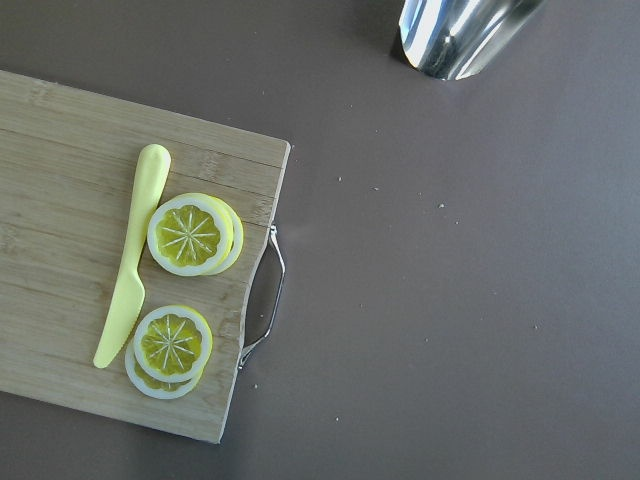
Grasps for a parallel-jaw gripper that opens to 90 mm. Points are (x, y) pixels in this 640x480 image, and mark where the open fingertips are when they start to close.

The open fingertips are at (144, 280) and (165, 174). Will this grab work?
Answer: No

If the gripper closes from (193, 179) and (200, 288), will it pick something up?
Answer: Yes

